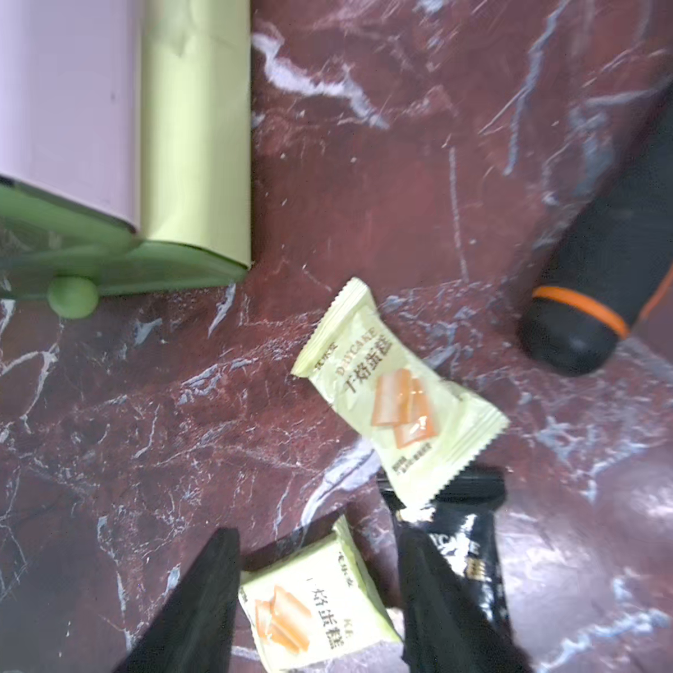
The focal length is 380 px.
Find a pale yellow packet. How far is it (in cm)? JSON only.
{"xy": [428, 424], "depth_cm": 16.0}
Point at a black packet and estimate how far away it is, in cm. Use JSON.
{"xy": [455, 517], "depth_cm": 15.9}
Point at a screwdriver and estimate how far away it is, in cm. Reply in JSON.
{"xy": [612, 270], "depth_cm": 12.8}
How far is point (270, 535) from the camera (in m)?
0.205
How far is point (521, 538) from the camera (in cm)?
16.2
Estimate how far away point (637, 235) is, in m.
0.126
